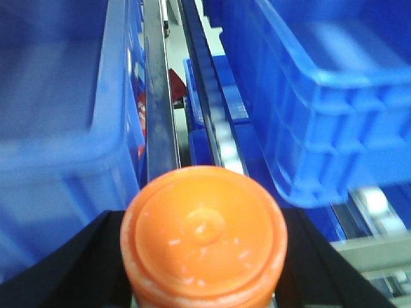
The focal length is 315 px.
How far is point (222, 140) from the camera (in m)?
0.41
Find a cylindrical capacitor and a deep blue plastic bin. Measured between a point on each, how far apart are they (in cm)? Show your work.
Cylindrical capacitor: at (204, 237), depth ≈ 8.2 cm
Deep blue plastic bin: at (309, 110), depth ≈ 27.1 cm
Offset across the image ≈ 10.7 cm
Depth offset = 27.1 - 8.2 = 18.9 cm
Straight-line distance = √(offset across the image² + depth offset²) = √(10.7² + 18.9²) = 21.7 cm
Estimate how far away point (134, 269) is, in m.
0.07
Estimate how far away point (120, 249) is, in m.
0.08
